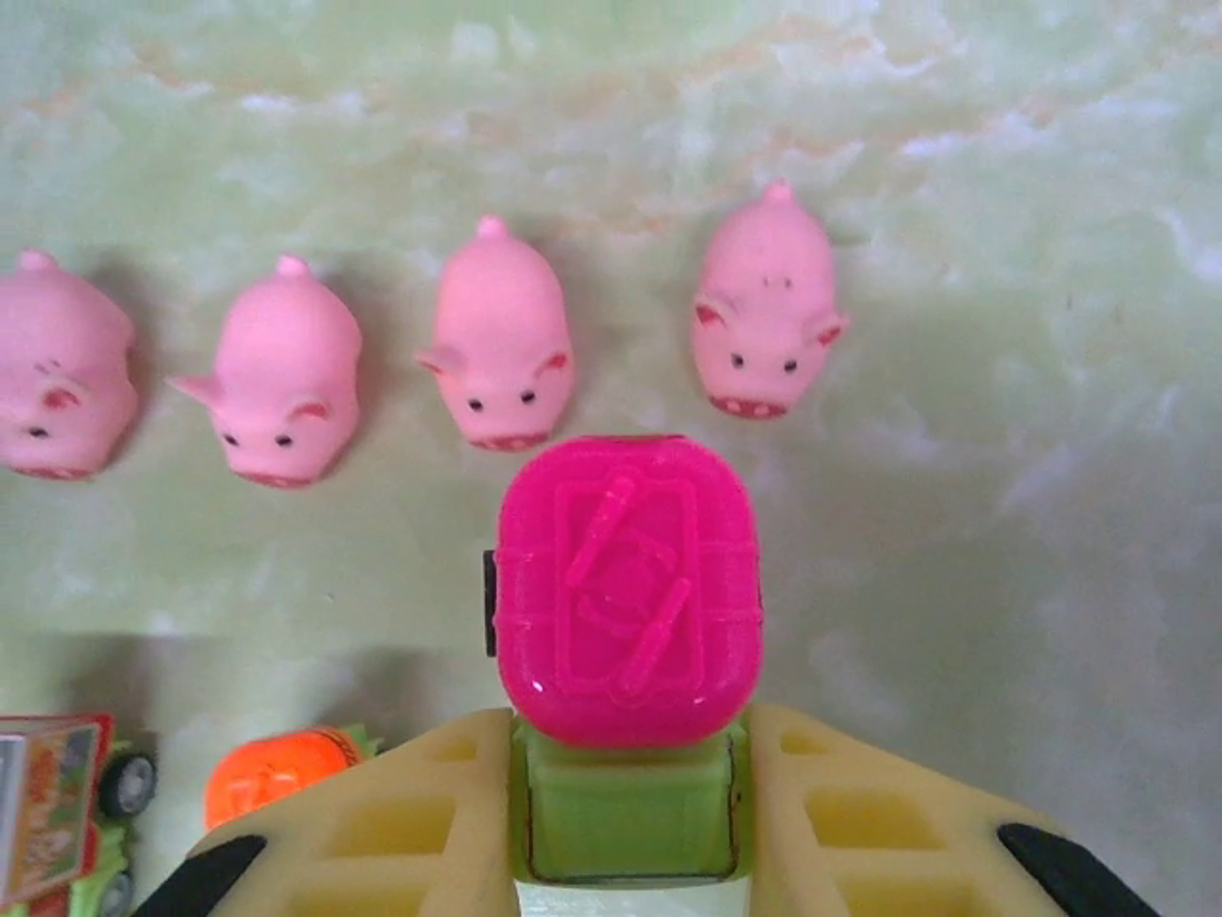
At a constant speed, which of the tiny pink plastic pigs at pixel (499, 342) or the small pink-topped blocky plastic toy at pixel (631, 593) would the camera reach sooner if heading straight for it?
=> the small pink-topped blocky plastic toy
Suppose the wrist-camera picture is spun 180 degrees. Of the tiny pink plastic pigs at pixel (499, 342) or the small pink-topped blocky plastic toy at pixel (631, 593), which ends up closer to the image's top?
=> the small pink-topped blocky plastic toy
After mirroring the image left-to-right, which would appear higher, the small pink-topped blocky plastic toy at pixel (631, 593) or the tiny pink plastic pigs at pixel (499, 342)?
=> the tiny pink plastic pigs
